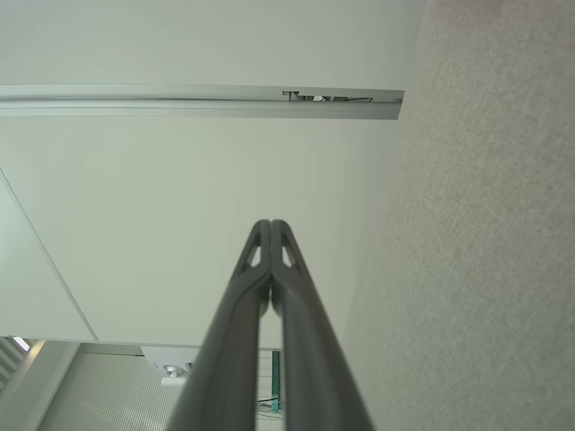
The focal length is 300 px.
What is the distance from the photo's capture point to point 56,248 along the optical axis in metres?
0.92

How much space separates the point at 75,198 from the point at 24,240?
0.30 m

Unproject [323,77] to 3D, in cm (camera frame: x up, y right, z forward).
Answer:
(29.1, 7.5, 61.4)

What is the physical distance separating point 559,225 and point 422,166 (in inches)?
5.97

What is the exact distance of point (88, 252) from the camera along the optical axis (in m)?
0.93

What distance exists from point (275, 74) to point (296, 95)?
62 mm

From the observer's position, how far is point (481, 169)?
200 millimetres

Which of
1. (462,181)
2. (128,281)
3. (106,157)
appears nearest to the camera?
(462,181)

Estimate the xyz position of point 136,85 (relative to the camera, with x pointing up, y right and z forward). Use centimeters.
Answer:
(28.7, -33.4, 62.4)

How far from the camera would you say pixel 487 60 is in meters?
0.20

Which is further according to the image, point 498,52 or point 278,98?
point 278,98

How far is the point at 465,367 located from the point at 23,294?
1.44 metres

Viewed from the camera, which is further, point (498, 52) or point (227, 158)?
point (227, 158)

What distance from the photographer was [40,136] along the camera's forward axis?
2.260ft

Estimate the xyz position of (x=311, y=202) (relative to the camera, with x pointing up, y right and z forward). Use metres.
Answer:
(0.037, 0.064, 0.808)

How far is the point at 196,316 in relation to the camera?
1141 mm

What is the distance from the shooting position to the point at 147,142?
0.70 m

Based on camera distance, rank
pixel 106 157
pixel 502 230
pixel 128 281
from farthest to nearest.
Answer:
pixel 128 281, pixel 106 157, pixel 502 230

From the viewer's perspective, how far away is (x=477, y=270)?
202 millimetres

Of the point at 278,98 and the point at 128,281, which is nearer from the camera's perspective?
the point at 278,98

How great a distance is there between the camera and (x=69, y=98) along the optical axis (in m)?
0.64

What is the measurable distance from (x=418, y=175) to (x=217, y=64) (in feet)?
1.62

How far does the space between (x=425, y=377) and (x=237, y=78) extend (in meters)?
0.60
